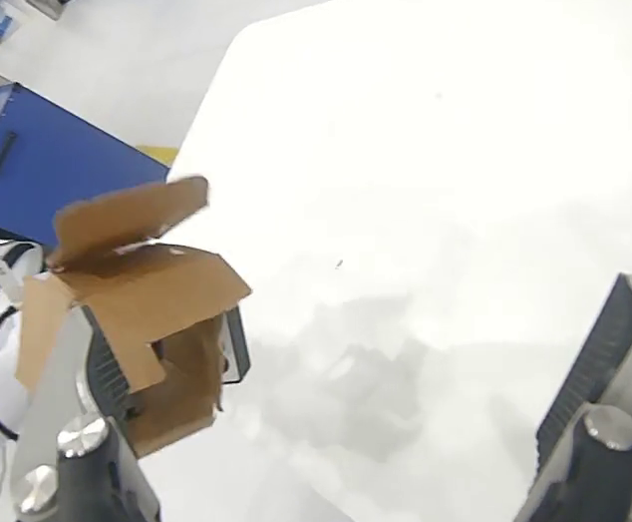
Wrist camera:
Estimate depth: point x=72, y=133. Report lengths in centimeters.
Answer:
Roughly 148.2cm.
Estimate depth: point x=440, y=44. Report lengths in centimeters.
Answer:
Roughly 54.1cm.
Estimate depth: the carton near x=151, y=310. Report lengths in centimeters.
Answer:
Roughly 22.5cm.
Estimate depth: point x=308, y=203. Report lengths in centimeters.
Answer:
Roughly 58.3cm.
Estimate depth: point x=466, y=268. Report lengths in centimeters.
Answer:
Roughly 41.3cm.
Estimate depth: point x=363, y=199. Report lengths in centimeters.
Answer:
Roughly 52.5cm.
